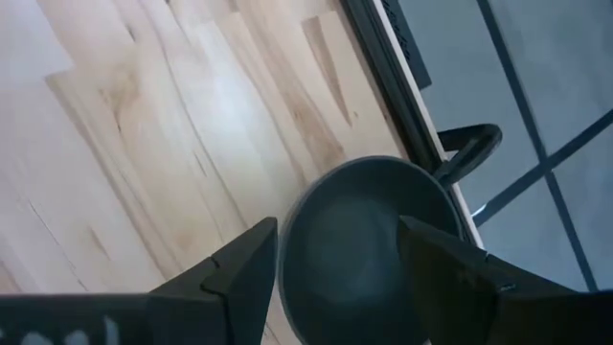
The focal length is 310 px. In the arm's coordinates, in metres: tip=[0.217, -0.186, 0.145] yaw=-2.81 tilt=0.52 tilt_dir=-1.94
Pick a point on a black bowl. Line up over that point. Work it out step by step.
Black bowl: pixel (369, 239)
Where the gripper would land: (252, 201)
Gap right in the picture: about 0.100 m
Gap up in the picture: about -0.033 m
Picture right, in the arm's axes = (cos(yaw), sin(yaw)) = (cos(-2.81), sin(-2.81)) = (-0.946, -0.326)
Picture up, in the arm's axes = (-sin(yaw), cos(yaw)) = (0.326, -0.946)
Move = gap right * picture right + gap up * picture up = 0.100 * (-0.946, -0.326) + (-0.033) * (0.326, -0.946) = (-0.105, -0.001) m
Goal = tip + move = (0.217, -0.186) + (-0.105, -0.001) = (0.112, -0.187) m
Length of the move = sqrt((-0.105)^2 + (-0.001)^2) = 0.105 m
Already lined up (within 0.02 m)? 0.105 >= 0.02, so no
